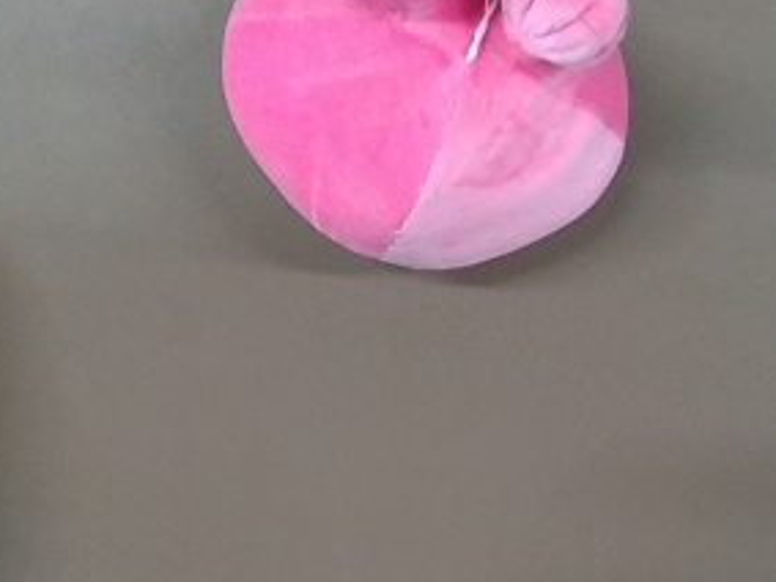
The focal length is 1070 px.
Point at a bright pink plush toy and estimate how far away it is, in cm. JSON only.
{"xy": [420, 56], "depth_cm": 40.3}
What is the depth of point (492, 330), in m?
0.58
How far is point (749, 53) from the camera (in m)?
0.53
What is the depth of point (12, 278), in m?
0.59
